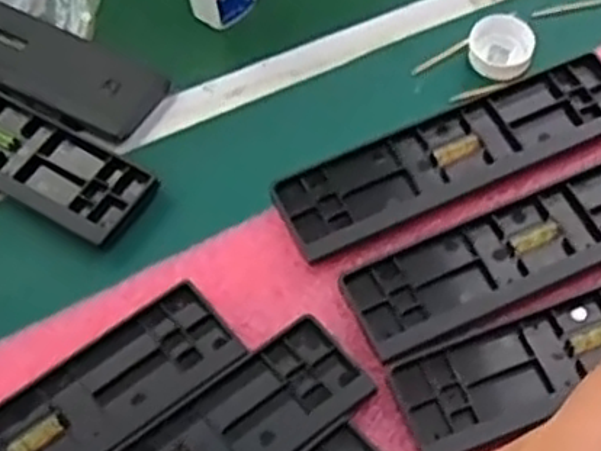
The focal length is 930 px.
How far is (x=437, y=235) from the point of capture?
1.235 feet

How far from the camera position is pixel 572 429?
20.9cm

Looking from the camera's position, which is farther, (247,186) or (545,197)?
(247,186)

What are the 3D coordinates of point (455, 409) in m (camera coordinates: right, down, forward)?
(0.057, 0.068, 0.336)

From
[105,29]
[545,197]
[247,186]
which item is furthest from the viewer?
[105,29]

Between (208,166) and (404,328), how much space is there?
0.135 meters

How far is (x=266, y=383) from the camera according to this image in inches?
13.67

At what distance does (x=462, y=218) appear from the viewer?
38.0cm

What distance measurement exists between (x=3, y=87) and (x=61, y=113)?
0.033 m

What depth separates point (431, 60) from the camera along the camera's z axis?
455 millimetres

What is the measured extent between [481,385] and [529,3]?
0.711 feet

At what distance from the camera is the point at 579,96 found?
40.7cm

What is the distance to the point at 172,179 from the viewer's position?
17.18 inches

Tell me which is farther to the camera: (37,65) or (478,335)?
(37,65)

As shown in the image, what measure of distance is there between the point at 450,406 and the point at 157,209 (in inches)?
6.59

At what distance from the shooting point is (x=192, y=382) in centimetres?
35.0

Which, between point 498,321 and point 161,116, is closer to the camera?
point 498,321

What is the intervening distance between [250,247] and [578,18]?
206mm

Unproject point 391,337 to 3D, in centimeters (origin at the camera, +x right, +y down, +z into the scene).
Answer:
(3.4, 4.2, 35.2)

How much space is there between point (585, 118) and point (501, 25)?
2.96 inches

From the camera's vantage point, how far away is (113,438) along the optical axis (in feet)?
1.129

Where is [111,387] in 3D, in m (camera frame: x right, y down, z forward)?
(-0.071, 0.061, 0.355)

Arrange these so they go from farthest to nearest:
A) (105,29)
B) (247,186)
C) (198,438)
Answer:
(105,29), (247,186), (198,438)
